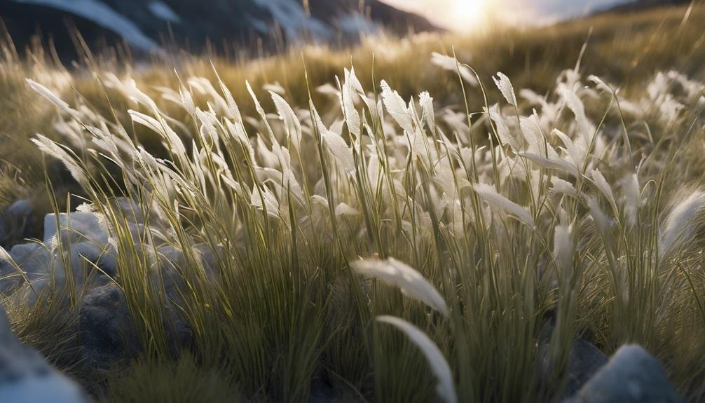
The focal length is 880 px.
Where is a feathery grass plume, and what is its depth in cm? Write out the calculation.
Pixel: (403, 280)
Edge pixels: (354, 261), (449, 310)
Apparent size = sqrt((449 - 354)**2 + (310 - 261)**2) = 107 px
Real size ~ 7.7 cm
Depth = focal length * real size / apparent size = 880 * 7.7 / 107 = 63.3 cm
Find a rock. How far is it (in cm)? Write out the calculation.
Pixel: (120, 327)
Edge pixels: (79, 324), (192, 330)
Apparent size = sqrt((192 - 79)**2 + (330 - 324)**2) = 113 px
Real size ~ 12.2 cm
Depth = focal length * real size / apparent size = 880 * 12.2 / 113 = 95.0 cm
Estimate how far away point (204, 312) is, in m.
0.896
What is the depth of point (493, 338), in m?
0.799
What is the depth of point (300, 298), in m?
0.871
